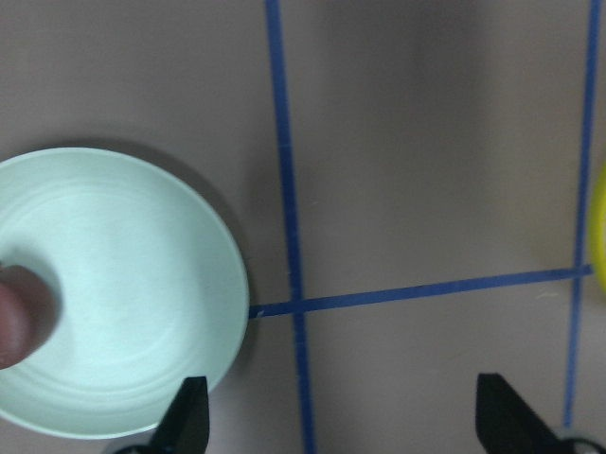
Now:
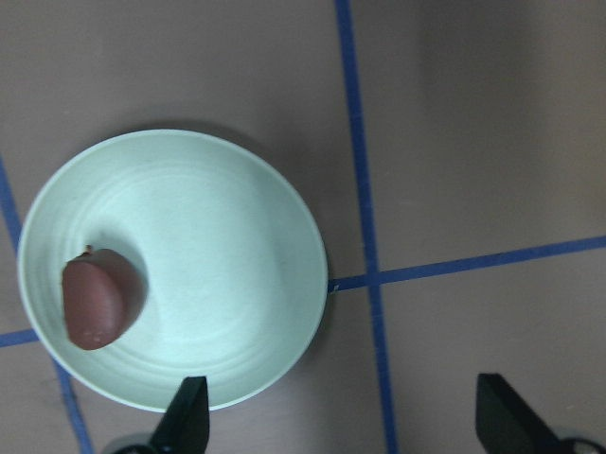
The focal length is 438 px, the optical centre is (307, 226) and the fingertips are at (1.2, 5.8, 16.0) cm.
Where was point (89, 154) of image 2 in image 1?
[4, 168]
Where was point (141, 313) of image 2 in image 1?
[54, 333]
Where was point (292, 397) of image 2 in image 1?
[210, 424]
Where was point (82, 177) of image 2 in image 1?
out of view
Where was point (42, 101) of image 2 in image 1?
out of view
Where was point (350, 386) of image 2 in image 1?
[272, 413]
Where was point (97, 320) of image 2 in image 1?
[1, 339]
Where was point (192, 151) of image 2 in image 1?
[116, 171]
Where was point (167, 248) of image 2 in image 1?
[85, 267]
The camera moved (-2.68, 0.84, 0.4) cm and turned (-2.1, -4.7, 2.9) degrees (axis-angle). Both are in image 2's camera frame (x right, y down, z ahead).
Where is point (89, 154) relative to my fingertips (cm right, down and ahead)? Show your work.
Match in image 1: (4, 168)
Lens distortion: small
Corrected for the turn = (4, 168) rotated by (2.1, 4.7, -2.9) degrees = (50, 169)
Disparity in x = 50 - 89 = -39 px
Pixels from centre = 50 - 307 = -257 px
Depth = (focal length * move right - pixels from centre * move ahead) / disparity = (438 * (-2.68) - (-257) * 0.4) / (-39) = (-1173.84 - (-102.8)) / (-39) = -1071.04 / (-39) = 27.5 cm
Right of the camera = (x - centre x) * depth / focal length = (89 - 307) * 27.5 / 438 = -13.7 cm
Down from the camera = (y - centre y) * depth / focal length = (154 - 226) * 27.5 / 438 = -4.5 cm
Offset = (right, down, depth) - fingertips = (-13.7, -4.5, 27.5) - (1.2, 5.8, 16.0) = (-14.9, -10.3, 11.5) cm
If I closed now, would that point be between the fingertips? no
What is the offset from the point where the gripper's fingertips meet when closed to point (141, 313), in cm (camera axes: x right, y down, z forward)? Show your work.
Match in image 1: (54, 333)
Lens distortion: small
Corrected for the turn = (54, 333) rotated by (2.1, 4.7, -2.9) degrees = (107, 323)
Disparity in x = 107 - 141 = -34 px
Pixels from centre = 107 - 307 = -200 px
Depth = (focal length * move right - pixels from centre * move ahead) / disparity = (438 * (-2.68) - (-200) * 0.4) / (-34) = (-1173.84 - (-80)) / (-34) = -1093.84 / (-34) = 32.2 cm
Right of the camera = (x - centre x) * depth / focal length = (141 - 307) * 32.2 / 438 = -12.2 cm
Down from the camera = (y - centre y) * depth / focal length = (313 - 226) * 32.2 / 438 = 6.4 cm
Offset = (right, down, depth) - fingertips = (-12.2, 6.4, 32.2) - (1.2, 5.8, 16.0) = (-13.4, 0.6, 16.2) cm
If I closed now, would that point be between the fingertips? no
